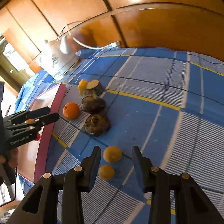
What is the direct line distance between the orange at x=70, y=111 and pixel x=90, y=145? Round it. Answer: 8 centimeters
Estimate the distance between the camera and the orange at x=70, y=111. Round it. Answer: 22 centimeters
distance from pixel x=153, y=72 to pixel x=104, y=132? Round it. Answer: 18 centimeters
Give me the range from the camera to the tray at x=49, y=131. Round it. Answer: 23 centimeters
